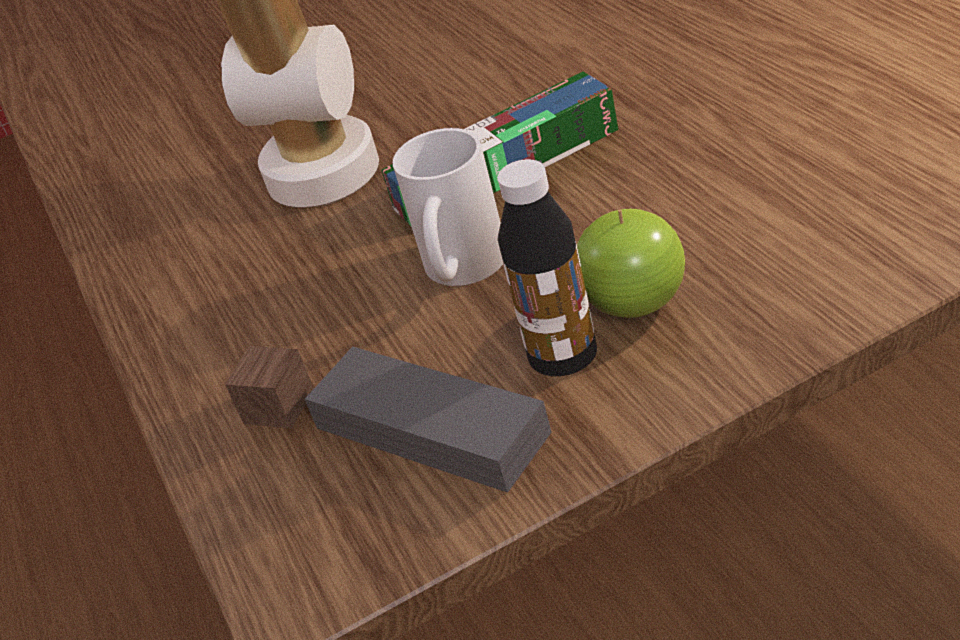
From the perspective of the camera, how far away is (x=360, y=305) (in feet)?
3.171

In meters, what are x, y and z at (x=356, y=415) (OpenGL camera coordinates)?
(-0.082, -0.063, -0.828)

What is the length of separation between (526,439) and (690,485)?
1.047 meters

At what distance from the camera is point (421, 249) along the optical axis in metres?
0.956

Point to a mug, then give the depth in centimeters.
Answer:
[450, 205], 91.1 centimeters

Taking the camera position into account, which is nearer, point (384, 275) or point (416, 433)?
point (416, 433)

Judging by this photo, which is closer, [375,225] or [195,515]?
[195,515]

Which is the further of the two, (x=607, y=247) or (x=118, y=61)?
(x=118, y=61)

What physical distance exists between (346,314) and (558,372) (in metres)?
0.193

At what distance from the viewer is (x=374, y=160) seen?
1100mm

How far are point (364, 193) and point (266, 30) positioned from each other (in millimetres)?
167

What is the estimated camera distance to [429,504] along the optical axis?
79.4cm

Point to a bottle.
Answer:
(544, 273)

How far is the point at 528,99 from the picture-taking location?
1065 millimetres

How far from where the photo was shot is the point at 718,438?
79.8cm

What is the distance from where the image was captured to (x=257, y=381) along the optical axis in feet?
2.823

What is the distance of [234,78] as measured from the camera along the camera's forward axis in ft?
3.382

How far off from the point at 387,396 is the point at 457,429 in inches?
2.50

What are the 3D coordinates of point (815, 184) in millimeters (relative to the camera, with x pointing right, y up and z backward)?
(257, 104, -960)
